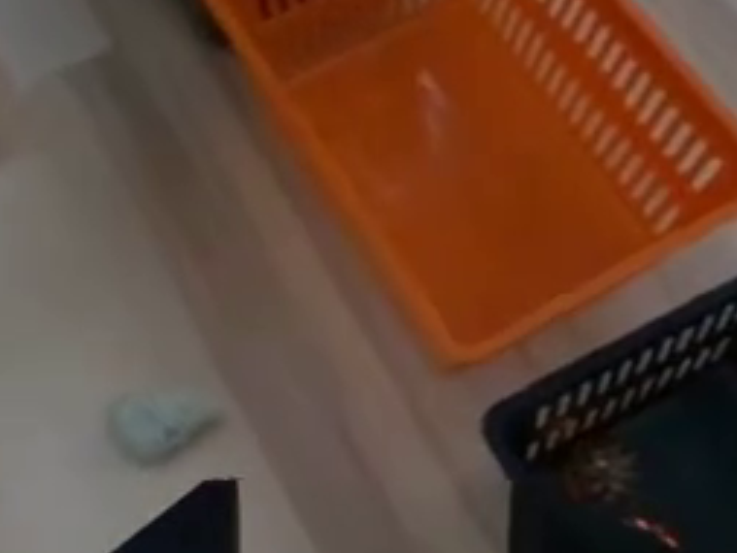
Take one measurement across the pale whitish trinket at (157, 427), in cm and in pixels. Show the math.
True size ≈ 3.2 cm
Edges: (109, 427), (211, 427)
Size in the image = 211 − 109 = 102 px
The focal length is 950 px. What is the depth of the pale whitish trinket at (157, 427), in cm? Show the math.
Depth = focal length × true size / size in the image = 950 × 3.2 / 102 = 29.8 cm
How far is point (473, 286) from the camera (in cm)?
32.0
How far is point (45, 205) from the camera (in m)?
0.337
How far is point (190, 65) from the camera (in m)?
0.356
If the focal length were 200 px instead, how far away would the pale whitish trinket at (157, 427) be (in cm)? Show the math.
Depth = focal length × true size / size in the image = 200 × 3.2 / 102 = 6.3 cm
